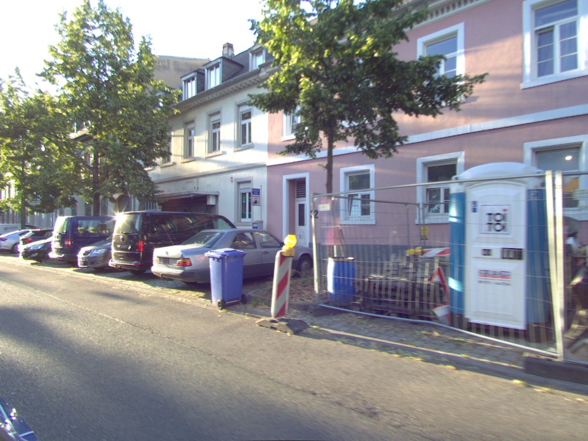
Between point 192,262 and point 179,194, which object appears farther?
point 179,194

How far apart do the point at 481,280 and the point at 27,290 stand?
9951mm

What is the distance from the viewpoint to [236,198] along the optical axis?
17.9 meters

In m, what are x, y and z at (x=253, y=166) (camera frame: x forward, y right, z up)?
(16.97, -1.91, 2.45)

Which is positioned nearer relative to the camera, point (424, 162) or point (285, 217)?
point (424, 162)

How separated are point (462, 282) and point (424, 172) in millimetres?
6549

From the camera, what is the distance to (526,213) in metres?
4.82

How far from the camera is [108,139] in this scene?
667 inches

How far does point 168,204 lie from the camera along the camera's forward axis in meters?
21.3

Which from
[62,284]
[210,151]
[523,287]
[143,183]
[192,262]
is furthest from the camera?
[210,151]

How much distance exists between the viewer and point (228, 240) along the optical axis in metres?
8.74

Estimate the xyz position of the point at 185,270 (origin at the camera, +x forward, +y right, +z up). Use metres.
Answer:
(7.86, -2.33, -1.05)

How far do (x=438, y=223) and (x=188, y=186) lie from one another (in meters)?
13.9

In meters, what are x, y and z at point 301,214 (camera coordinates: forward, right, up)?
(17.68, 0.37, 0.29)

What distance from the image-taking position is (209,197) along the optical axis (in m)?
18.6

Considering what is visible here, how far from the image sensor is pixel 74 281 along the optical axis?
1037cm

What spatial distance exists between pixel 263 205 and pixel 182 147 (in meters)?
7.53

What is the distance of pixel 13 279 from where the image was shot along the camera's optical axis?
11.1 m

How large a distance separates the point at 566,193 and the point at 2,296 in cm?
1026

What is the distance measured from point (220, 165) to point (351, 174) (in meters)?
7.71

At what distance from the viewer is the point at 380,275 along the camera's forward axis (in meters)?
6.39

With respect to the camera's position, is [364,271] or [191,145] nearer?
[364,271]

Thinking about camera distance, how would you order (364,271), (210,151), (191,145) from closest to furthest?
(364,271) → (210,151) → (191,145)
